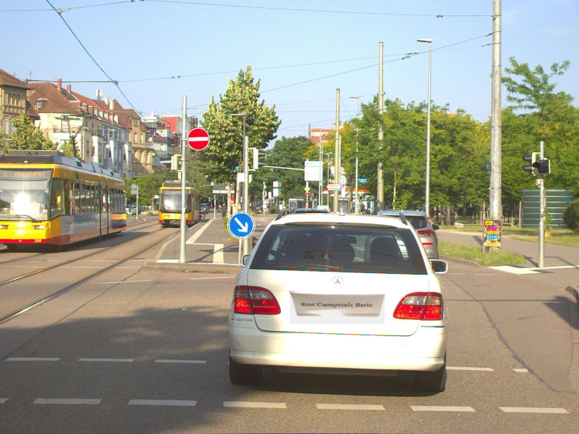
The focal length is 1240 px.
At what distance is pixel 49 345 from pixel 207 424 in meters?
5.01

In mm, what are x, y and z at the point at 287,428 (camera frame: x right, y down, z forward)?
(-14, 1453, 8591)

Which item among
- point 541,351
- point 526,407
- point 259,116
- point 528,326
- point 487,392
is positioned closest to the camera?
point 526,407

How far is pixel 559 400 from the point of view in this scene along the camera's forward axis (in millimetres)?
10217

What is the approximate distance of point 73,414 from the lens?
8.96m

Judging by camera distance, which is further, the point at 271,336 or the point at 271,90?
the point at 271,90

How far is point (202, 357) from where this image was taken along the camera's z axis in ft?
40.8

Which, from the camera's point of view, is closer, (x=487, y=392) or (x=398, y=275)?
(x=398, y=275)

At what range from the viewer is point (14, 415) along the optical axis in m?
8.93

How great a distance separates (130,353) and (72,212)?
98.0 feet

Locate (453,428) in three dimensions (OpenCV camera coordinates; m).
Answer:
(1.16, 1.49, 8.78)

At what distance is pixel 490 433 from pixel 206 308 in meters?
10.3

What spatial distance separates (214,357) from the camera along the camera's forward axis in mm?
12441

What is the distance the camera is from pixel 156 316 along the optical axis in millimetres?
16894

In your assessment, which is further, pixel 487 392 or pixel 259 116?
pixel 259 116

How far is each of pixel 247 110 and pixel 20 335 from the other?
32932mm

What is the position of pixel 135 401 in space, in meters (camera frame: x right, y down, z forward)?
(-1.17, 1.39, 9.43)

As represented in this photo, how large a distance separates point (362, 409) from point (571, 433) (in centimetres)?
165

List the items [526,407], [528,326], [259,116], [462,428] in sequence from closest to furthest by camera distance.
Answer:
[462,428], [526,407], [528,326], [259,116]

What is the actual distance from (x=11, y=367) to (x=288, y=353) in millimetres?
3495

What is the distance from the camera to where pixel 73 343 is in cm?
1351

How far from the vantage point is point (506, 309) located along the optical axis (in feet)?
66.1

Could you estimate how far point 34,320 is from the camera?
15948 mm
